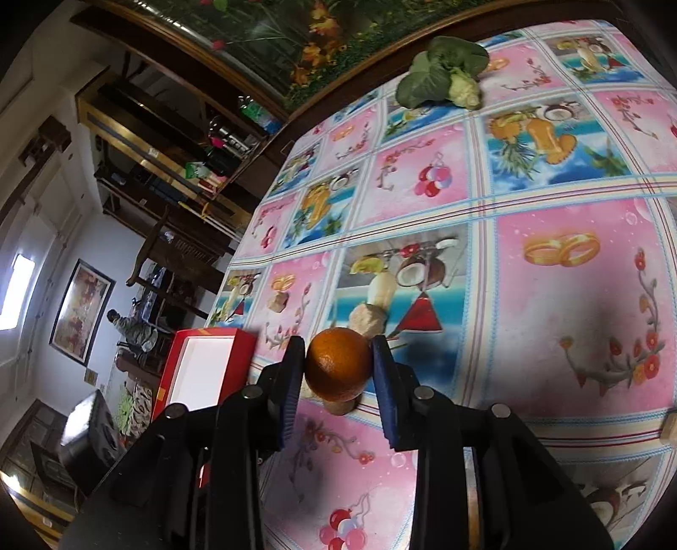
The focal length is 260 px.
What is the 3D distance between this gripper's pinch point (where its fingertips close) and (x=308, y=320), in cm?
11.8

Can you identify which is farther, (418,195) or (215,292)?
(215,292)

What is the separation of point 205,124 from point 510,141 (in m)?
2.149

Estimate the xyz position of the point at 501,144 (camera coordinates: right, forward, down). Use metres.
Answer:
(0.144, 0.170, -0.117)

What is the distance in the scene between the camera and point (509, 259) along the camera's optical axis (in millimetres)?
133

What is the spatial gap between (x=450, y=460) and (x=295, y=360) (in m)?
0.063

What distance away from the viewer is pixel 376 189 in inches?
10.55

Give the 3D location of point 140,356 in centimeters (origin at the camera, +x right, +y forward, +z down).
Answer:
(-310.8, 315.4, 122.3)

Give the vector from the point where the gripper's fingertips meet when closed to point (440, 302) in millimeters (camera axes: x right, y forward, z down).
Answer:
(66, 28, -21)

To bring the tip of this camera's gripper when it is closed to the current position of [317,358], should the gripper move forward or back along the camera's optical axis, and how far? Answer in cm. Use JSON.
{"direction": "back", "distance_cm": 2.6}

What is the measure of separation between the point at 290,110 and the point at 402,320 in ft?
4.745

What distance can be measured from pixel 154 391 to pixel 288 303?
4524 mm

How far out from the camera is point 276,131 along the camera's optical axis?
127.0 cm

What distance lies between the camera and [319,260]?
0.907 ft

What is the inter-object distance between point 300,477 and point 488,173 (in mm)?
282

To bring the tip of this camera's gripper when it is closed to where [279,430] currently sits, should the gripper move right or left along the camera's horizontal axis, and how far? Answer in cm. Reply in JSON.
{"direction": "left", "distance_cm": 1.7}

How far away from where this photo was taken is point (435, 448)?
0.051 m

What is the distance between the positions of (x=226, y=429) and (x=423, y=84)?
13.87 inches

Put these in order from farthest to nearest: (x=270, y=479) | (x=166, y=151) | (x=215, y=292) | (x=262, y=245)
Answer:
1. (x=166, y=151)
2. (x=215, y=292)
3. (x=262, y=245)
4. (x=270, y=479)

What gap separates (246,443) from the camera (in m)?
0.051

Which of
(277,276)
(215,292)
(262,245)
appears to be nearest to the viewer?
(277,276)

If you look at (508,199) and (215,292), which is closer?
(508,199)

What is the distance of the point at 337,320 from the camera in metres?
0.217

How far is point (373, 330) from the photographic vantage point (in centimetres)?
17.4

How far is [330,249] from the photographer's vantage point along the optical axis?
272 millimetres

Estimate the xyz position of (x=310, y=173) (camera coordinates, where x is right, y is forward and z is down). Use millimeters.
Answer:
(-45, 435, -188)

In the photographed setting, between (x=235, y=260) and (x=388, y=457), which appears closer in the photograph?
(x=388, y=457)
